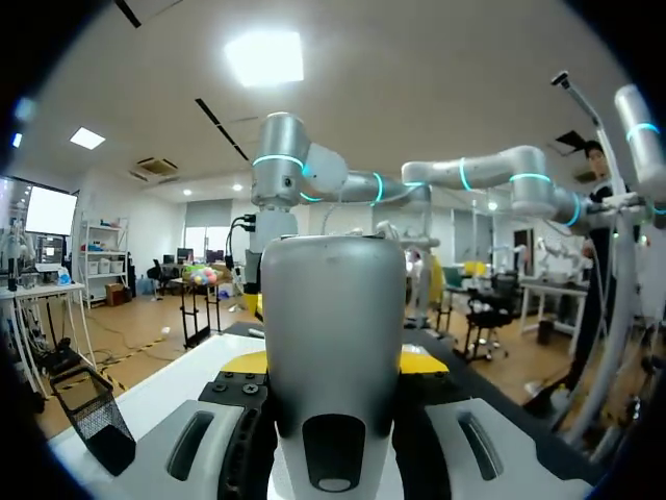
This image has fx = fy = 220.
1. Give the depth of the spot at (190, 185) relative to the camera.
It's roughly 383 centimeters from the lens.
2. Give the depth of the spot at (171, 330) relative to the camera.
It's roughly 214 centimeters from the lens.
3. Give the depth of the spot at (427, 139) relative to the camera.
It's roughly 250 centimeters from the lens.
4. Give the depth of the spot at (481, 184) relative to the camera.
It's roughly 50 centimeters from the lens.
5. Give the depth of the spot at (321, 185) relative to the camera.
It's roughly 45 centimeters from the lens.
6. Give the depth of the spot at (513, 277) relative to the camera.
It's roughly 230 centimeters from the lens.
